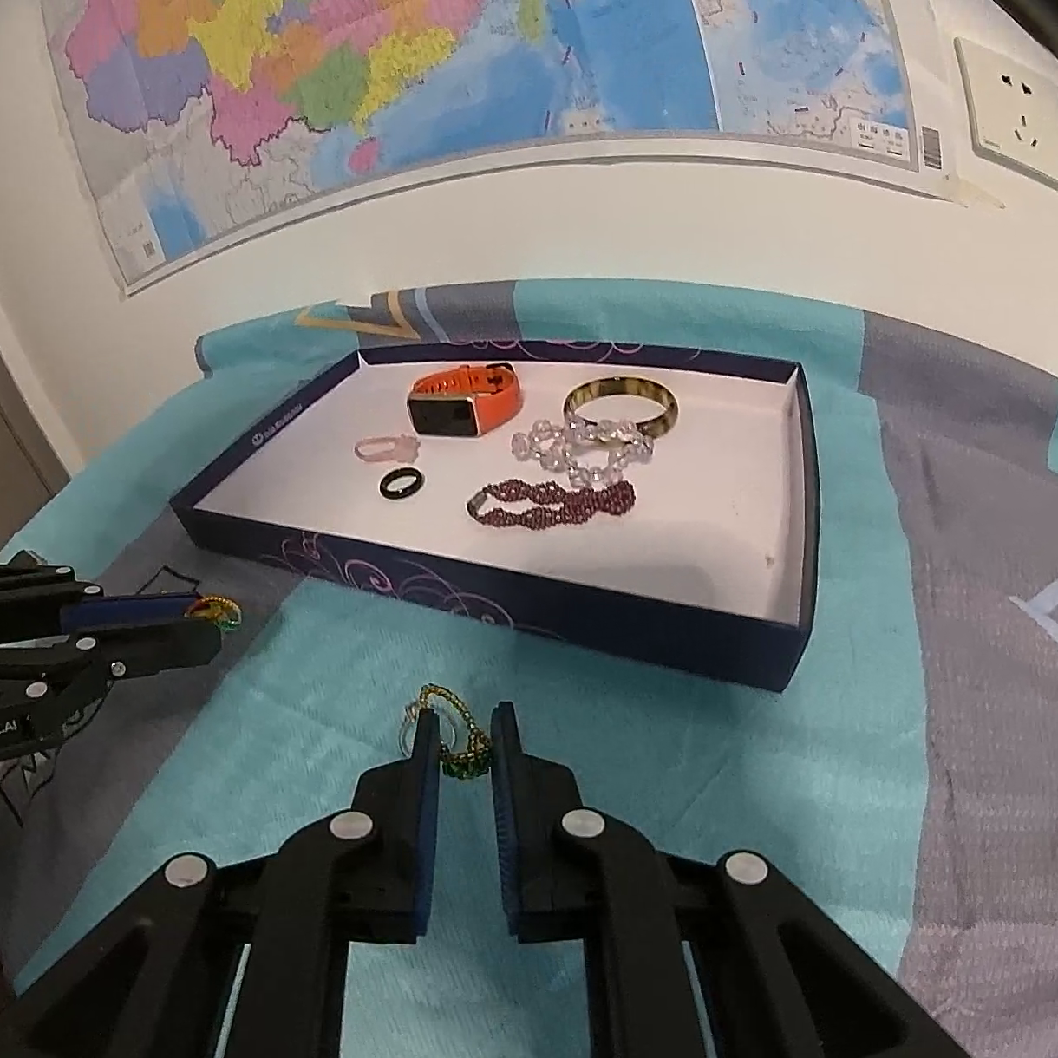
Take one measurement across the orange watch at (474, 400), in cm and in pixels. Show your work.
True span: about 6.2 cm
Opposite edges: (407, 405), (520, 397)
Span in pixels = sqrt((520 - 407)^2 + (405 - 397)^2) = 113 px
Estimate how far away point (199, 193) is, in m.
0.409
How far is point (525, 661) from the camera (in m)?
0.176
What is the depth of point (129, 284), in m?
0.571
